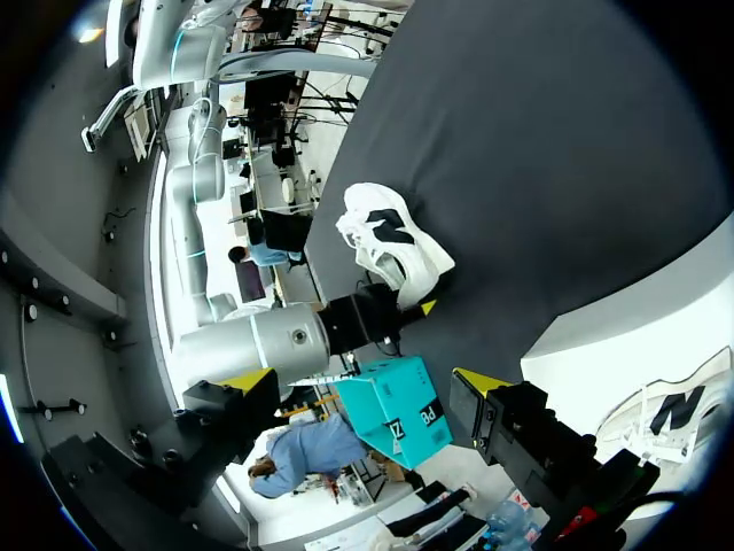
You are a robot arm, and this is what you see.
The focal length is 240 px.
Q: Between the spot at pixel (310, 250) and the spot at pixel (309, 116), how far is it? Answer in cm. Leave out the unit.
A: 254.8
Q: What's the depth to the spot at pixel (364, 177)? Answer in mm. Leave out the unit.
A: 630
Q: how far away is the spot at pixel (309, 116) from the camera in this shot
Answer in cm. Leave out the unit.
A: 265.5
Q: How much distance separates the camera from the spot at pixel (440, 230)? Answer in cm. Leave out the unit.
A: 45.0
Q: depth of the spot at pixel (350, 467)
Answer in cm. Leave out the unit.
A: 250.5
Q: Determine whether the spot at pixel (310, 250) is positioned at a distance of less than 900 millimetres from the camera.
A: No
